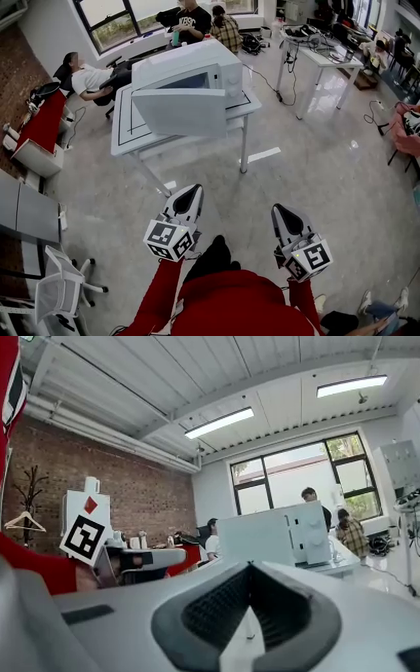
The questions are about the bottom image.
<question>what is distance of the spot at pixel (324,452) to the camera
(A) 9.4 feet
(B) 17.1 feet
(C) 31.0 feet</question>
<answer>A</answer>
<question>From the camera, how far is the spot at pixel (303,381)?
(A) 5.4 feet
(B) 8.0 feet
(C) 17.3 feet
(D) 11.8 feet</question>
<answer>A</answer>
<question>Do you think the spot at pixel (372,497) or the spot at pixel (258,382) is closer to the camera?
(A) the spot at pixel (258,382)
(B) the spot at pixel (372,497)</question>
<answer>A</answer>
